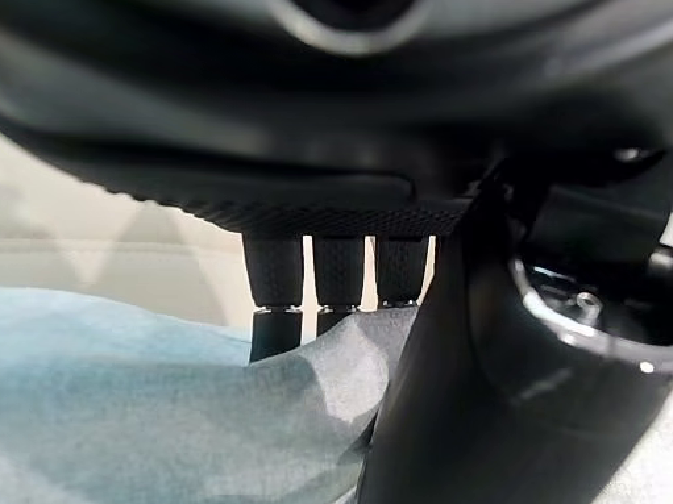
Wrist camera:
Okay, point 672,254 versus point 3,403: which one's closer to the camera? Point 672,254.
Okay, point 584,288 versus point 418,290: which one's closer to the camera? Point 584,288.
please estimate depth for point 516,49 49 mm.
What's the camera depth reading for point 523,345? 60 mm.
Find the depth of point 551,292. 62 mm.
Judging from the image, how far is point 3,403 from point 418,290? 124 mm.
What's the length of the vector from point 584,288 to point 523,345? 15 mm.
